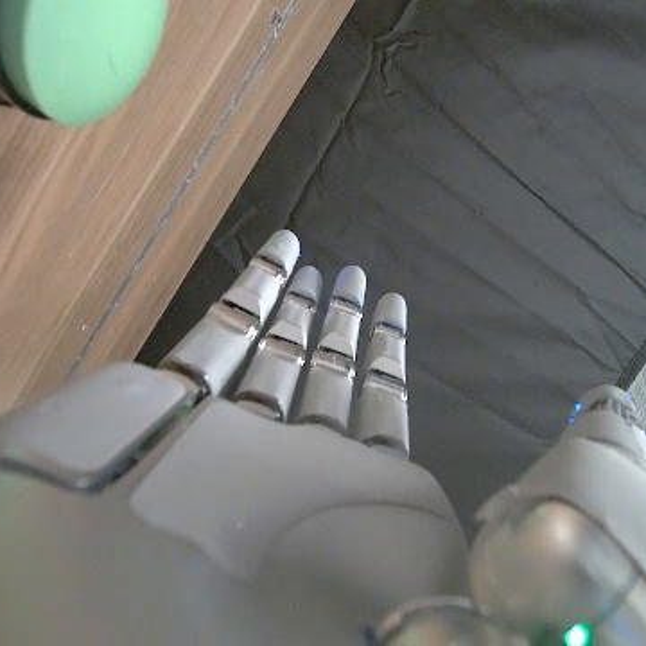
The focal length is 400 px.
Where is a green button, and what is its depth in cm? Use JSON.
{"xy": [76, 43], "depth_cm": 12.1}
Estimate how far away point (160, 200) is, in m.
0.37
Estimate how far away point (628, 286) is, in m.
0.81
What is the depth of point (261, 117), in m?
0.52
